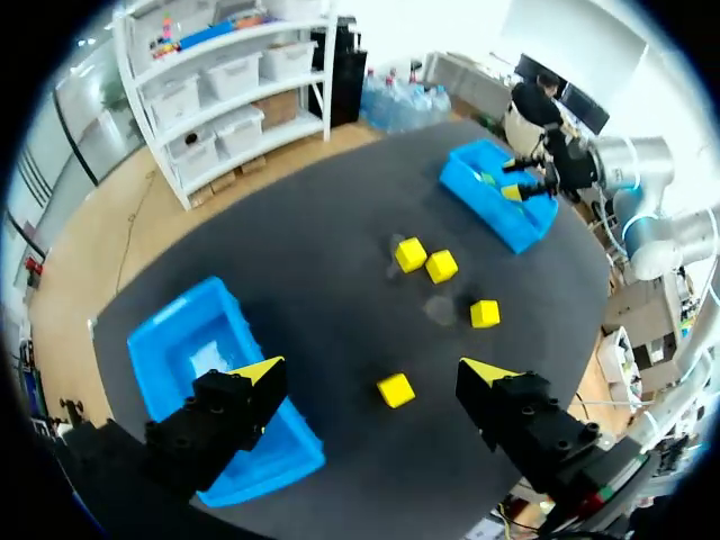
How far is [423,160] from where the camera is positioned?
469 millimetres

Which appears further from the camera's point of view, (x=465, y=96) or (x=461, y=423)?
(x=465, y=96)

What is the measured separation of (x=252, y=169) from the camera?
1.325 metres

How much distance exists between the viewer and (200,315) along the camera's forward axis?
241 millimetres

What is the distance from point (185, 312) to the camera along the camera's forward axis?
0.215 meters

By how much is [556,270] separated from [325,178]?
1.669ft

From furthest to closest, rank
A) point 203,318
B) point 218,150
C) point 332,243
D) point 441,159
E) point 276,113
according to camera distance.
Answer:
point 276,113 → point 218,150 → point 441,159 → point 332,243 → point 203,318

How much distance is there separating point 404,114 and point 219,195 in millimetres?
1382

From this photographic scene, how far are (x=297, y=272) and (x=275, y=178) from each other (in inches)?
51.53

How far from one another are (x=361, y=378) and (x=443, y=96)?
6.492ft

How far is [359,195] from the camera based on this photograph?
0.393 meters

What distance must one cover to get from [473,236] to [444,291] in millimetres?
130

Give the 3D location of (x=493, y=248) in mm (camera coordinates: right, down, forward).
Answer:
(222, -49, 388)

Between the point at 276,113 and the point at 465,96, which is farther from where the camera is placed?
the point at 465,96

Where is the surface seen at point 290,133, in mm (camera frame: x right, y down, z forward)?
(-539, -955, 1324)

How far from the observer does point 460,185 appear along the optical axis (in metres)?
0.404

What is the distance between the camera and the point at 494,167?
45.9 centimetres

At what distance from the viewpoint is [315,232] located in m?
0.346

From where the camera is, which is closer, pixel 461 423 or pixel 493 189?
pixel 461 423

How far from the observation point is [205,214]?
116.4 centimetres

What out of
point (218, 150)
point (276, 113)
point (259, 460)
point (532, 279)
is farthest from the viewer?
point (276, 113)

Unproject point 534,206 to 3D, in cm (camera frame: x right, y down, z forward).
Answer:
(36.7, -15.4, 42.2)

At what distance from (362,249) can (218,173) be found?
4.434ft
